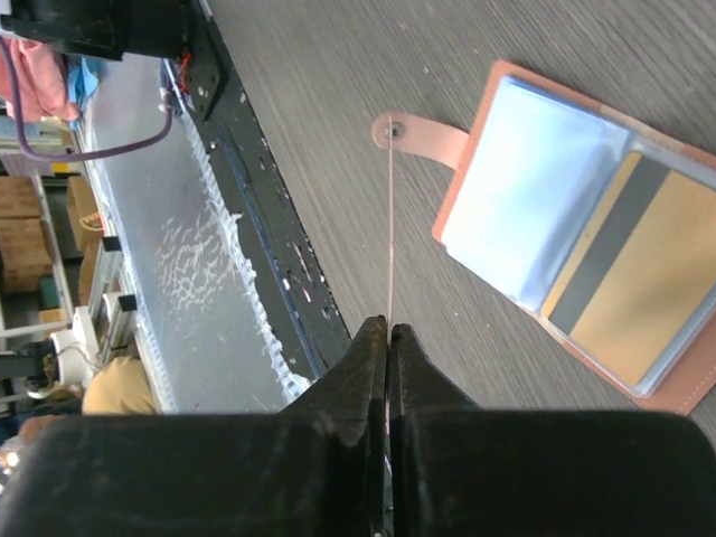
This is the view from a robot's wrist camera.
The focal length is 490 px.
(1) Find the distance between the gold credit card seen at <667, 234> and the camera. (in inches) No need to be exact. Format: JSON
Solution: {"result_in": 7}
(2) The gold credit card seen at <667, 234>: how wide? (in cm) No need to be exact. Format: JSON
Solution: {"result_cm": 5}
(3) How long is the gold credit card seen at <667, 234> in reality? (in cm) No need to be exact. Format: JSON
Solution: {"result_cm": 8}
